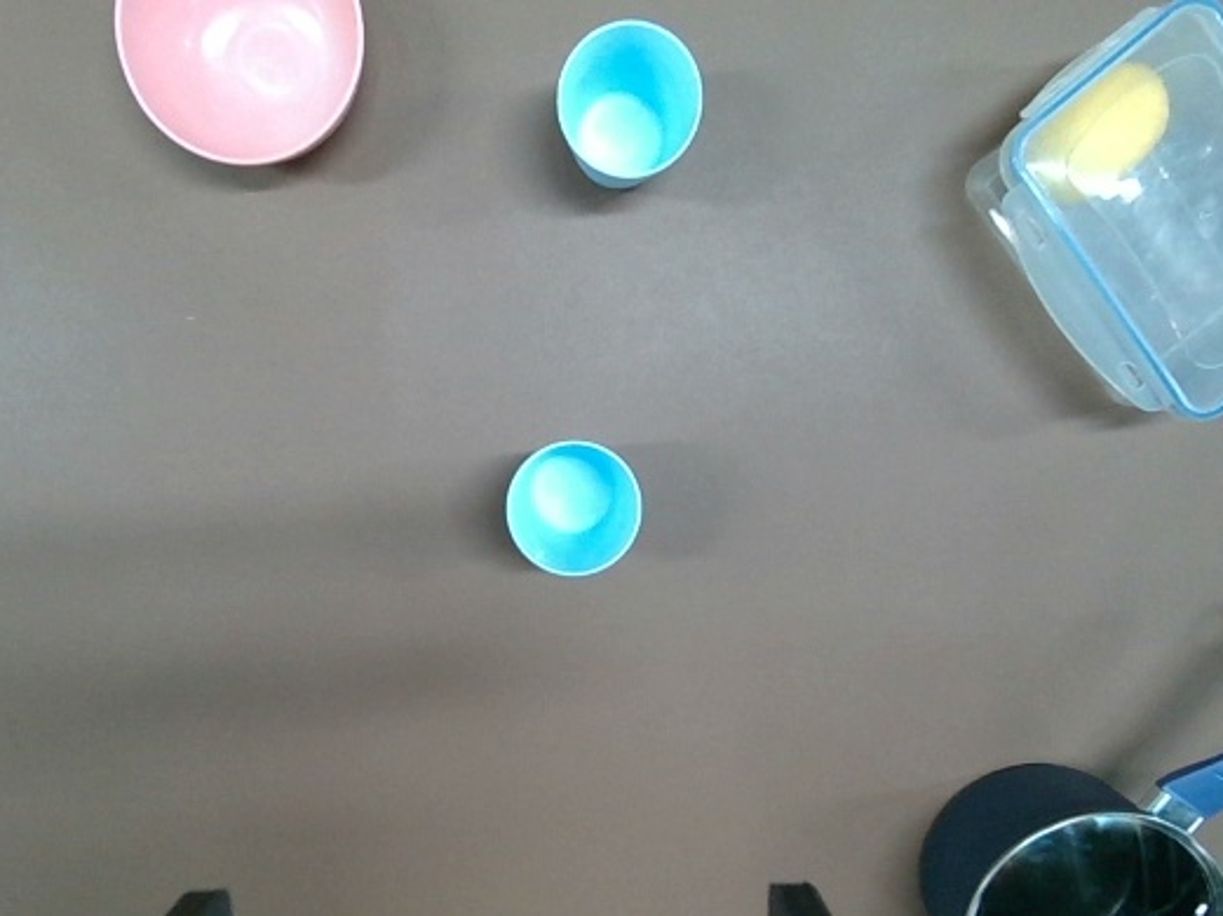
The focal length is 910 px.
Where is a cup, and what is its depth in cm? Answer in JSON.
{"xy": [630, 83], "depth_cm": 52.8}
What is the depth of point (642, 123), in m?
0.539
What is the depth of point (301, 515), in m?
0.594
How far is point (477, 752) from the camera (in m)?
0.626
